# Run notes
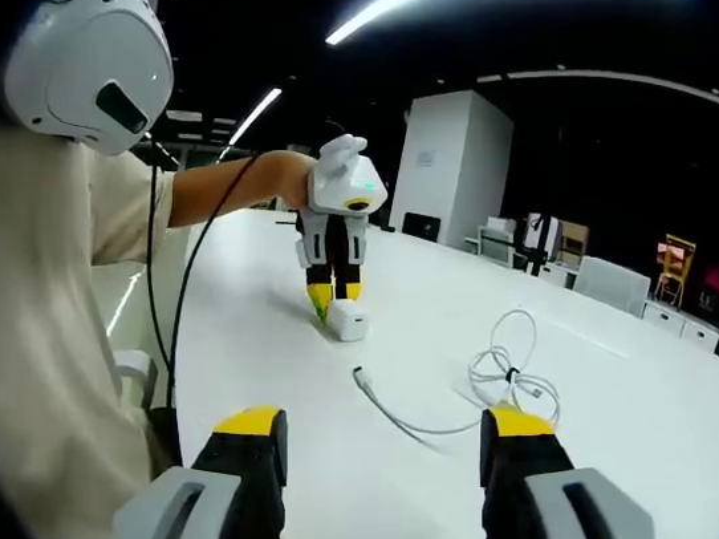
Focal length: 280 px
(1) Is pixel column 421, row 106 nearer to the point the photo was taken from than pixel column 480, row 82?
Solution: no
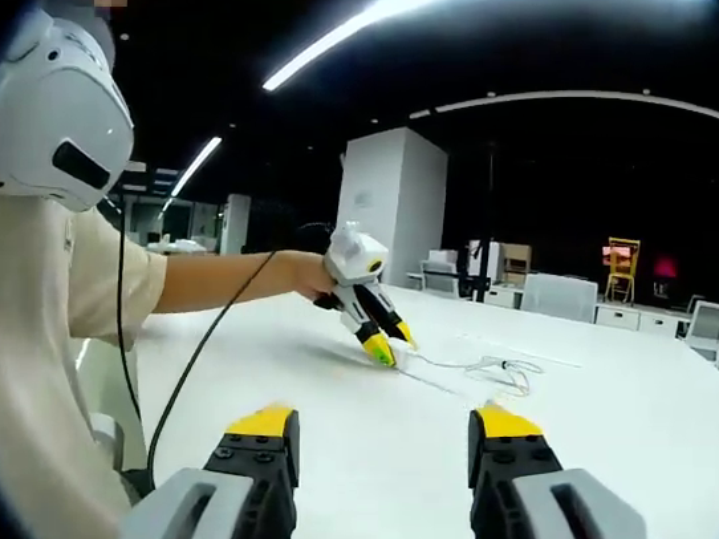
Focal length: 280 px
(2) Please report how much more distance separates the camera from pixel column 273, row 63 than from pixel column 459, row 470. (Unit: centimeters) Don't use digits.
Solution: two hundred three centimetres
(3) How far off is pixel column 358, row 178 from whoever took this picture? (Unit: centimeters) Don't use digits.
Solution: three hundred forty-six centimetres
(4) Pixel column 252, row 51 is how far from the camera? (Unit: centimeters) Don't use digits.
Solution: one hundred ninety-nine centimetres
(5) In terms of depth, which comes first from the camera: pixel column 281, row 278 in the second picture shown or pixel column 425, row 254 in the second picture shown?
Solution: pixel column 281, row 278 in the second picture shown
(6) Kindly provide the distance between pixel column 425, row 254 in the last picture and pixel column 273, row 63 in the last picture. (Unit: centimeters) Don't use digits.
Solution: two hundred ninety-two centimetres
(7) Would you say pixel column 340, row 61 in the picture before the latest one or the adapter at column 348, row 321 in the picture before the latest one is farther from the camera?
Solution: pixel column 340, row 61 in the picture before the latest one
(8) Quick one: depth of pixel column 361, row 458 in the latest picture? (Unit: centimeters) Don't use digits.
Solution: eighteen centimetres
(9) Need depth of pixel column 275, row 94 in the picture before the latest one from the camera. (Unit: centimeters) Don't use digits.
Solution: three hundred seventy-one centimetres
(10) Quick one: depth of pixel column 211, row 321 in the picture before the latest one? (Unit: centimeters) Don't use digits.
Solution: twenty-seven centimetres
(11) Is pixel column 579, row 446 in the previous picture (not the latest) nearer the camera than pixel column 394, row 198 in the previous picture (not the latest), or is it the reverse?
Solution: pixel column 579, row 446 in the previous picture (not the latest)
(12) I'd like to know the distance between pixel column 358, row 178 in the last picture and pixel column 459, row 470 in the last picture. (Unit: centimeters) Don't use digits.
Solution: three hundred fifty-five centimetres
